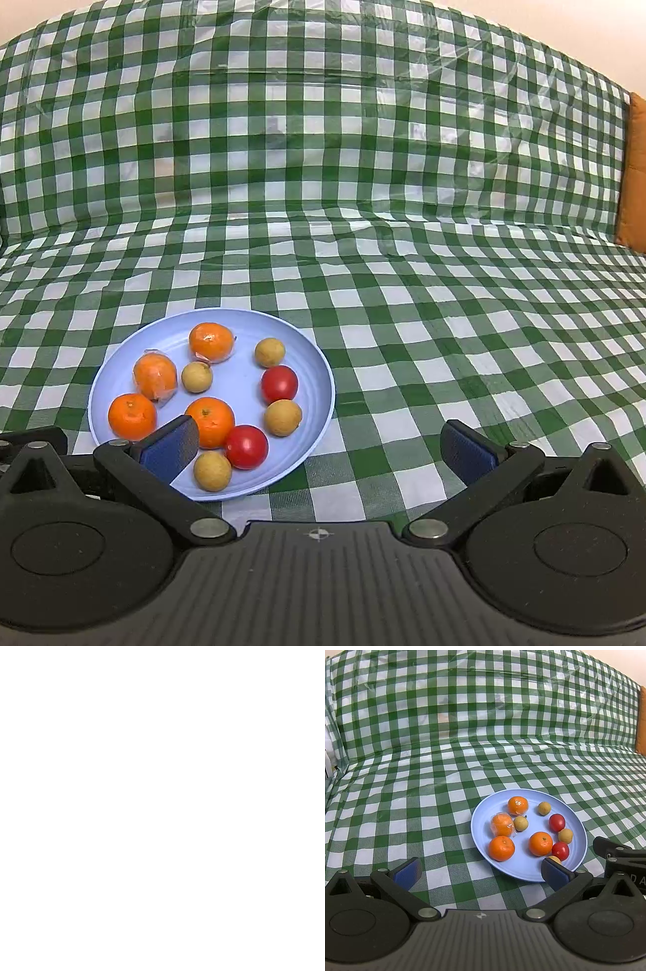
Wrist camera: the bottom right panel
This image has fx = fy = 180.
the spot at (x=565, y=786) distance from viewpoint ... 0.421 meters
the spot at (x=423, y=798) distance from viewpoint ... 0.359 meters
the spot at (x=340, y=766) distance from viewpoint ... 0.398 meters
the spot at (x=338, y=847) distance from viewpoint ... 0.242 meters
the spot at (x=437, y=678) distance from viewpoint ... 0.415 meters
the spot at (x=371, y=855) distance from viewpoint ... 0.247 meters
